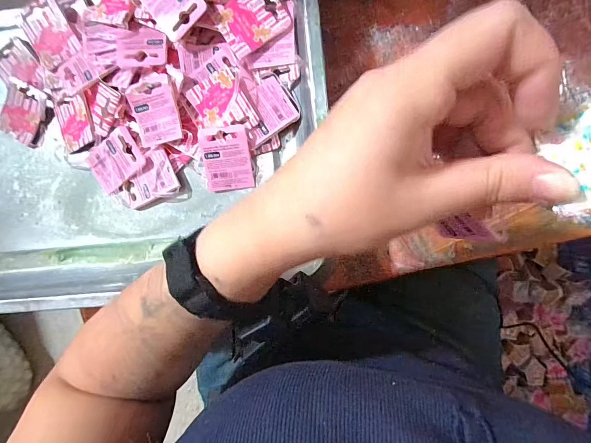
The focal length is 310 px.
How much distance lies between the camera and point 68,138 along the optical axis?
0.32 meters

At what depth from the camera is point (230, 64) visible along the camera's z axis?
0.29m

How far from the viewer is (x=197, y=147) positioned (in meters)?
0.30

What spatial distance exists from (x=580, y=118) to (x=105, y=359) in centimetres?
28.2

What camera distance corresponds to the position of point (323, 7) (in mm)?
296

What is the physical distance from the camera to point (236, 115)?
291mm

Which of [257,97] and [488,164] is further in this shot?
[257,97]

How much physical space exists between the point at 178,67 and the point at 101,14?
0.317 feet

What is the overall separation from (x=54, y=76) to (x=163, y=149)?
14.0 centimetres

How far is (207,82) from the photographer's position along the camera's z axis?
29.0 cm

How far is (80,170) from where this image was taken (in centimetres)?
32.7

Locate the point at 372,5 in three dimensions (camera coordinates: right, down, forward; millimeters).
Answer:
(74, -207, 299)

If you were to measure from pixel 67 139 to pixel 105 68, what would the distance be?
0.283 ft

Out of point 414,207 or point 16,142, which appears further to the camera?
point 16,142

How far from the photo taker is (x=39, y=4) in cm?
30.9

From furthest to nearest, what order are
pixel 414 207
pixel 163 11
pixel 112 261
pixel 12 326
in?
pixel 12 326 > pixel 112 261 > pixel 163 11 > pixel 414 207

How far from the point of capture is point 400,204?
0.408 feet

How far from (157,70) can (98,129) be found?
0.281 ft

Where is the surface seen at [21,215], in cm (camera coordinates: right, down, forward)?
(-29.3, -0.6, 33.4)

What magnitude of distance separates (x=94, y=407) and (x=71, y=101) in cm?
28.3

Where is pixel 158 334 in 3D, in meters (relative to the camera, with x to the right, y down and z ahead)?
(-0.082, 0.068, 0.188)

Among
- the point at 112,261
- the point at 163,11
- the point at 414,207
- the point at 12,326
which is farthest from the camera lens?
the point at 12,326
